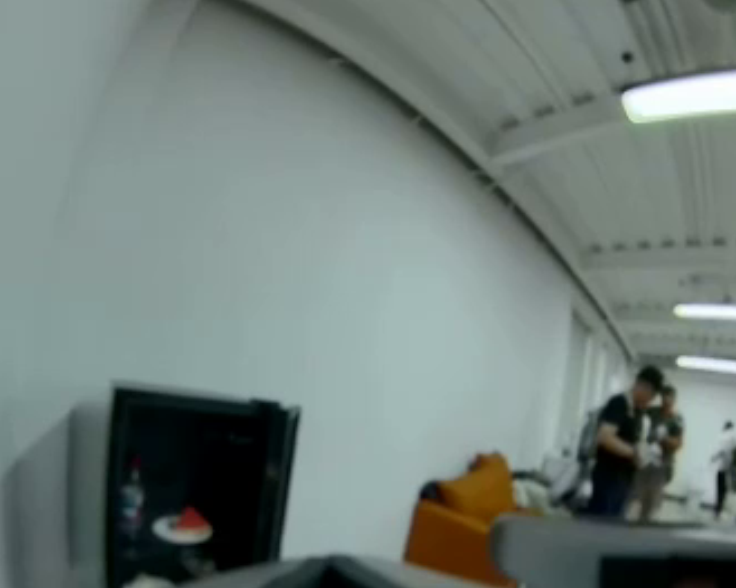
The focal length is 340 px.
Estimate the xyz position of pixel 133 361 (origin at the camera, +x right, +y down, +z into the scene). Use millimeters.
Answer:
(-722, 173, 879)

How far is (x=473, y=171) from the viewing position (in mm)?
2335

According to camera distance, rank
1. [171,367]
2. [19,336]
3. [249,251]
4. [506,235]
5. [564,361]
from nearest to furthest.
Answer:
1. [19,336]
2. [171,367]
3. [249,251]
4. [506,235]
5. [564,361]

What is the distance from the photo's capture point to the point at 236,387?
1087mm

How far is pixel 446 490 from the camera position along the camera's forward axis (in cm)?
164.4

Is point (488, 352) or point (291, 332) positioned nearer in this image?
point (291, 332)

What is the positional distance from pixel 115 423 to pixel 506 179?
252.6 cm

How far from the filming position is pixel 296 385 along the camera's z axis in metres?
1.25

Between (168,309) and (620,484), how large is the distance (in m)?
2.69

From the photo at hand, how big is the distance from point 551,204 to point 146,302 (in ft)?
9.78

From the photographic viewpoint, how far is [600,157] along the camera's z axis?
6.947ft

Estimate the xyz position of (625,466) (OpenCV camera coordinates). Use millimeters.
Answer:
(1712, 982, 1750)

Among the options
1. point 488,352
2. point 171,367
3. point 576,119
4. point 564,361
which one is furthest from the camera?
point 564,361

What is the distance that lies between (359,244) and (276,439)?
1029 millimetres

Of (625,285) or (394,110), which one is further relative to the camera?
(625,285)

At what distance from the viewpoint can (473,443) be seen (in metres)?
2.06

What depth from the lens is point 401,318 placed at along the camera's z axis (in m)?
1.68

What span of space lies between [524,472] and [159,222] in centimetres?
288.5

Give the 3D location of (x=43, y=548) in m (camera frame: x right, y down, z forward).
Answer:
(-0.964, 0.692, 0.526)

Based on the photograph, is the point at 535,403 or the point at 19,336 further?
the point at 535,403

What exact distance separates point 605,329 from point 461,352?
3.78m

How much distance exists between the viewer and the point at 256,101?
4.313ft

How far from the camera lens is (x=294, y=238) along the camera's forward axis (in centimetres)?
134.1
